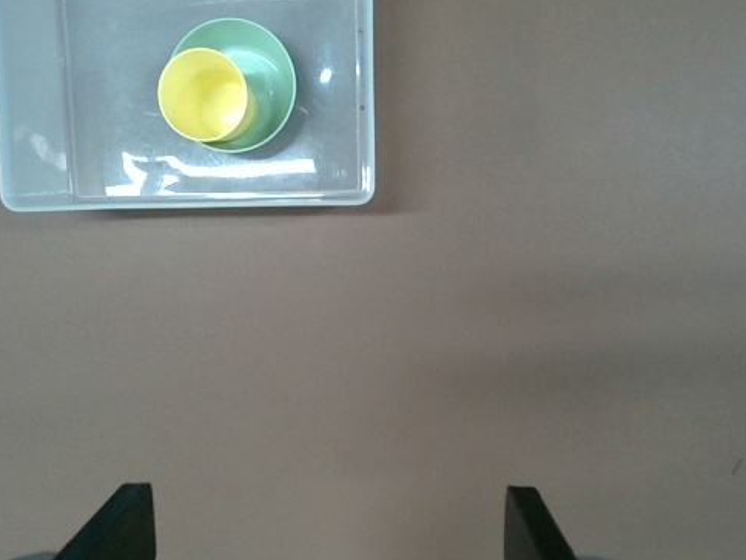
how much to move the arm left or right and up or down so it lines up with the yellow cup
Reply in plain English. Just 13.2 centimetres left and 20.2 centimetres up.
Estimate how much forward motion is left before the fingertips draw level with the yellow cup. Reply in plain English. Roughly 37.8 centimetres.
